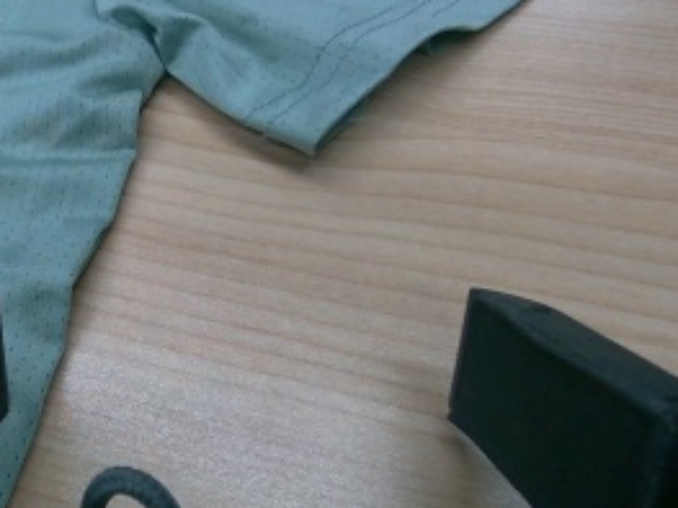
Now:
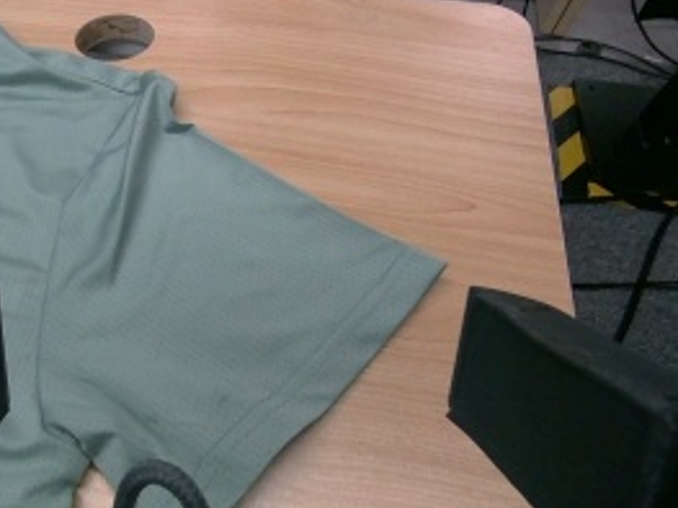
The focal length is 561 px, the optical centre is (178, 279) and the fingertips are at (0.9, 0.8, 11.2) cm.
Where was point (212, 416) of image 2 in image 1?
[332, 15]
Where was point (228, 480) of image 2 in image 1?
[357, 69]
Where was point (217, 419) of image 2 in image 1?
[339, 17]
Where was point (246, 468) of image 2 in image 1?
[383, 53]
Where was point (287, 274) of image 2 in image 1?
out of view
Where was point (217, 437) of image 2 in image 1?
[340, 29]
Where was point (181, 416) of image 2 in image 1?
[289, 11]
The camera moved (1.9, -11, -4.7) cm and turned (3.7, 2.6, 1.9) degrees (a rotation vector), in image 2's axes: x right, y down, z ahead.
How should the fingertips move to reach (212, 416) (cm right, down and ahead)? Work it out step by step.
In image 1: (332, 15)
Lens distortion: small
Without the rotation = (332, 15) rotated by (-3.7, -2.6, -1.9) degrees = (293, 56)
Parallax in y = 56 - 416 = -360 px
Pixels from centre = 56 - 279 = -223 px
Depth = (focal length * move down - pixels from centre * move ahead) / parallax = (561 * (-11) - (-223) * (-4.7)) / (-360) = (-6171 - 1048.1) / (-360) = -7219.1 / (-360) = 20.1 cm
Right of the camera = (x - centre x) * depth / focal length = (212 - 178) * 20.1 / 561 = 1.2 cm
Down from the camera = (y - centre y) * depth / focal length = (416 - 279) * 20.1 / 561 = 4.9 cm
Offset = (right, down, depth) - fingertips = (1.2, 4.9, 20.1) - (0.9, 0.8, 11.2) = (0.3, 4.1, 8.9) cm
Would the fingertips close on that exact spot? no
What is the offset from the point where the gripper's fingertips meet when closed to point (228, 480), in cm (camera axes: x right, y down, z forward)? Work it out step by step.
In image 1: (357, 69)
Lens distortion: small
Without the rotation = (357, 69) rotated by (-3.7, -2.6, -1.9) degrees = (320, 107)
Parallax in y = 107 - 480 = -373 px
Pixels from centre = 107 - 279 = -172 px
Depth = (focal length * move down - pixels from centre * move ahead) / parallax = (561 * (-11) - (-172) * (-4.7)) / (-373) = (-6171 - 808.4) / (-373) = -6979.4 / (-373) = 18.7 cm
Right of the camera = (x - centre x) * depth / focal length = (228 - 178) * 18.7 / 561 = 1.7 cm
Down from the camera = (y - centre y) * depth / focal length = (480 - 279) * 18.7 / 561 = 6.7 cm
Offset = (right, down, depth) - fingertips = (1.7, 6.7, 18.7) - (0.9, 0.8, 11.2) = (0.8, 5.9, 7.5) cm
Would the fingertips close on that exact spot? no
